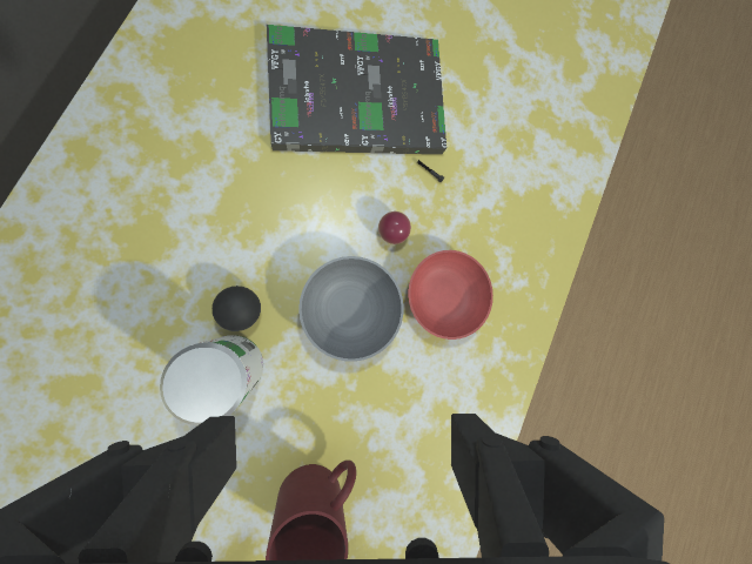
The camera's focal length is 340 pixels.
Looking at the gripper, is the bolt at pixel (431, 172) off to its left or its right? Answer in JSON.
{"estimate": "right"}
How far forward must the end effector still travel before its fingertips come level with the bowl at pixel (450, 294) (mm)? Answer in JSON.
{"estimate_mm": 356}
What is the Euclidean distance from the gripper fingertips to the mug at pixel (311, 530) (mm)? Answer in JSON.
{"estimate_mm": 389}
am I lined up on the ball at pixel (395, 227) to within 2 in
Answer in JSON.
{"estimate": false}
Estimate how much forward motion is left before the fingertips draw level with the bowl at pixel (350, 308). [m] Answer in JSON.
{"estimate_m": 0.330}
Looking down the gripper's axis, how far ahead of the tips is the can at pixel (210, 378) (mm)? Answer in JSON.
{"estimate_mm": 194}
